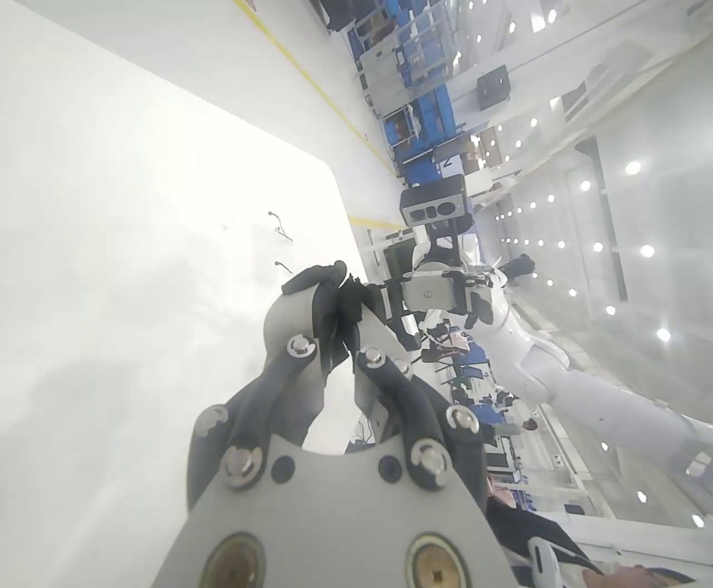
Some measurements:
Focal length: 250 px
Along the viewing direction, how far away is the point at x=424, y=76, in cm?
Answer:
Estimated at 507.7 centimeters.
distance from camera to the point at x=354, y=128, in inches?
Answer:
Roughly 144.4 inches from the viewpoint.
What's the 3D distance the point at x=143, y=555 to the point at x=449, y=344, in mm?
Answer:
About 3461 millimeters apart.
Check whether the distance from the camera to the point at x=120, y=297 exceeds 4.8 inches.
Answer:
Yes.
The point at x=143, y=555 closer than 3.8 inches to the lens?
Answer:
No.
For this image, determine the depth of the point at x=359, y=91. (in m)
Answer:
Close to 4.570 meters.
